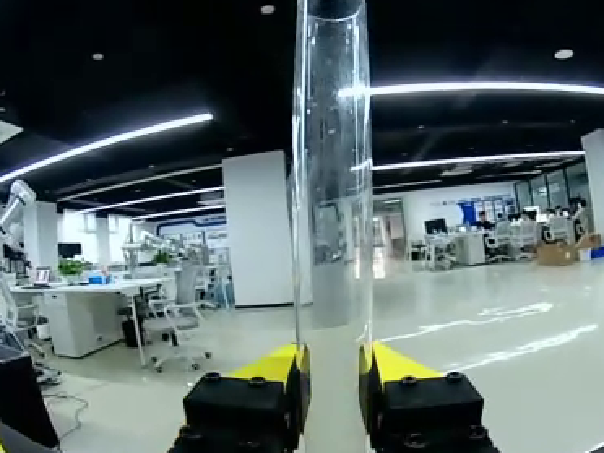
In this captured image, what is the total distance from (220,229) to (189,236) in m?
0.609

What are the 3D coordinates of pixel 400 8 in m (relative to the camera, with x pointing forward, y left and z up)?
(2.332, -0.756, 1.802)

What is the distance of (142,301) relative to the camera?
10.478ft

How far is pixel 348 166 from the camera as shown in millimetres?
93

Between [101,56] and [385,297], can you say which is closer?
[101,56]

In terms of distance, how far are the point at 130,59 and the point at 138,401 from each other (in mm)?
2757

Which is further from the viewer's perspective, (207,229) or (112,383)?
(207,229)

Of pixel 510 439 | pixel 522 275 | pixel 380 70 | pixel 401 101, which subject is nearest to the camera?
pixel 510 439

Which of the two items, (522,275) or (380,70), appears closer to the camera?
(380,70)

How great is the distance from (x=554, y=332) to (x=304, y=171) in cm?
319.5

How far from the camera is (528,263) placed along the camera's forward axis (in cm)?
506.3

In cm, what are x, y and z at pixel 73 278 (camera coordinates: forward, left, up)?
(348.8, 280.8, -62.9)

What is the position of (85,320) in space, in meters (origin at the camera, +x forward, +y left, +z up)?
(3.101, 2.390, -1.011)

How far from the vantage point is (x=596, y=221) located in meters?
4.458

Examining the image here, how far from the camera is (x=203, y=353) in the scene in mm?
3031

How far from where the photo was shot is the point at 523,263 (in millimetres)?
5212

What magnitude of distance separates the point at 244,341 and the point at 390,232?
10.959 feet

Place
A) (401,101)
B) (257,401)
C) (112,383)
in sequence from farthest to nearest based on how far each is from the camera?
(401,101) → (112,383) → (257,401)

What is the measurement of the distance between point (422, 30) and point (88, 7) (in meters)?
2.796

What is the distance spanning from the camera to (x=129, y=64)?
2576 mm

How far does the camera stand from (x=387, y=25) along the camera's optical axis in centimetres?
255.1

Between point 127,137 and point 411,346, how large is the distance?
3.925m

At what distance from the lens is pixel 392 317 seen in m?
3.634
